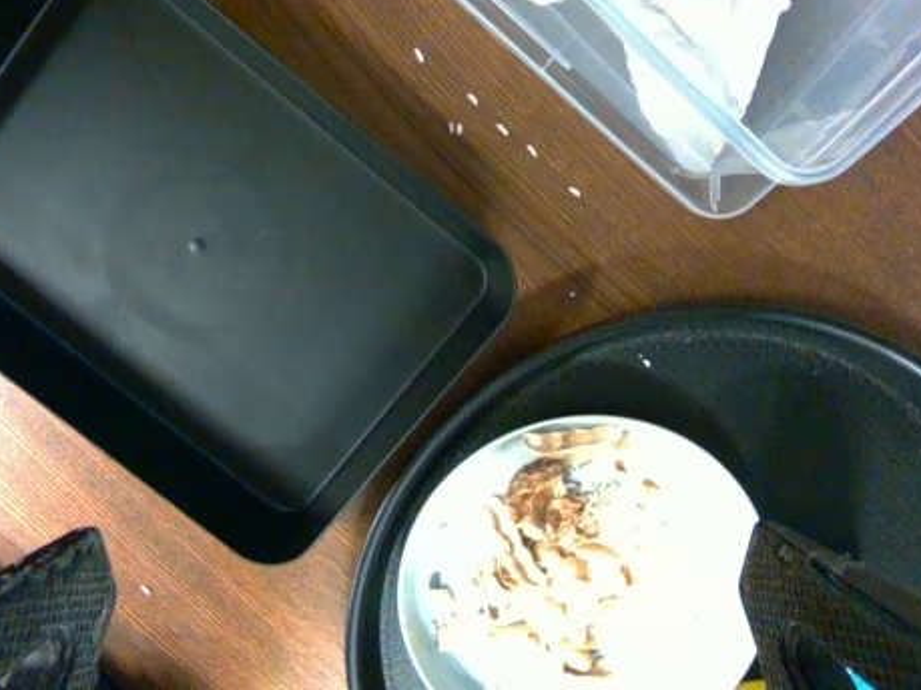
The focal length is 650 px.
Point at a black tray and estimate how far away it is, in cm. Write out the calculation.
Position in the image: (99, 187)
Edge pixels: (39, 398), (287, 72)
Apparent size = √((287 - 39)² + (398 - 72)²) = 410 px
Real size ≈ 19.4 cm
Depth = focal length · real size / apparent size = 650 · 19.4 / 410 = 30.8 cm
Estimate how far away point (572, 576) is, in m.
0.333
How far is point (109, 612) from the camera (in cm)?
9.6
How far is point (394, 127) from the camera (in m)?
0.318
